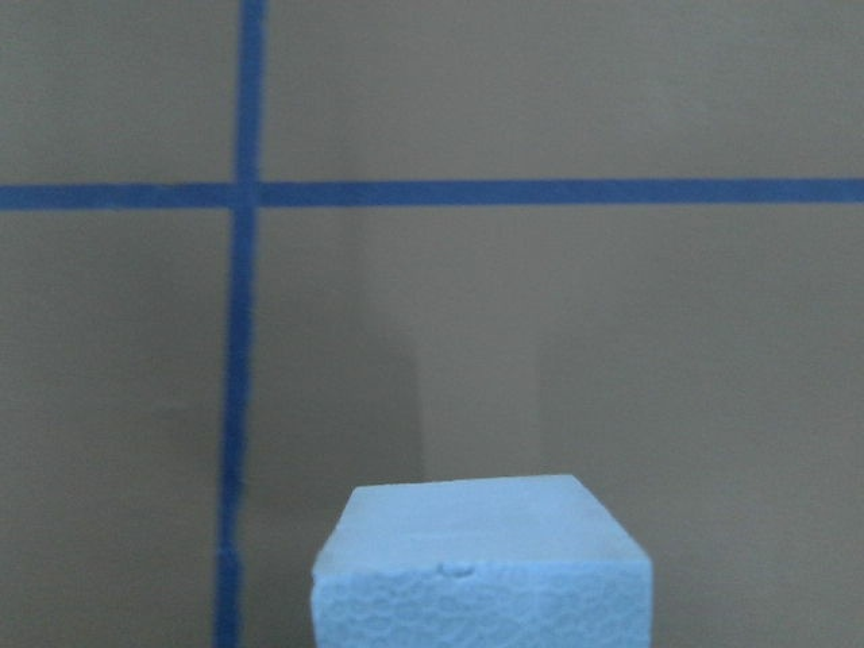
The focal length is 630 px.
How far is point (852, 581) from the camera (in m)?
0.246
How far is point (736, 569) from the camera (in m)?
0.245
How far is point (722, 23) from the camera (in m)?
0.247
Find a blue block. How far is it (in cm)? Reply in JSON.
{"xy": [505, 560], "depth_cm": 13.4}
